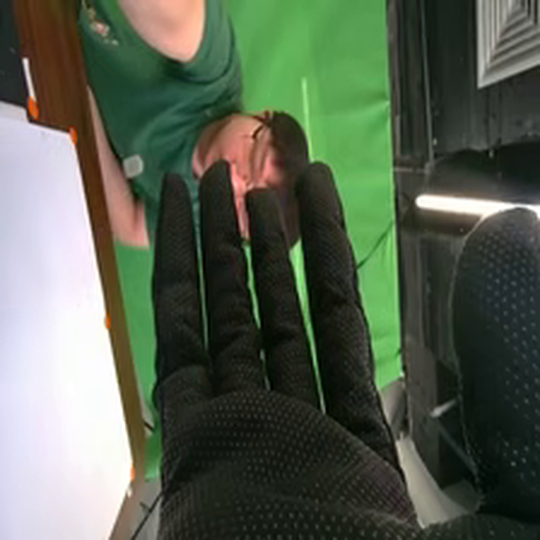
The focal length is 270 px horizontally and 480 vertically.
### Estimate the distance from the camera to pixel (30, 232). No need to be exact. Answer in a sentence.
Relative to the camera, pixel (30, 232) sits at a depth of 0.3 meters.

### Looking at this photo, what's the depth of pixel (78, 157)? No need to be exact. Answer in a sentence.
Pixel (78, 157) appears at a camera distance of 0.4 meters.

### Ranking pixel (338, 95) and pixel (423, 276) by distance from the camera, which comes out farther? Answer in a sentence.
Measured from the camera, the farther of pixel (338, 95) and pixel (423, 276) is pixel (423, 276).

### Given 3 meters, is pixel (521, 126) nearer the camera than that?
Yep.

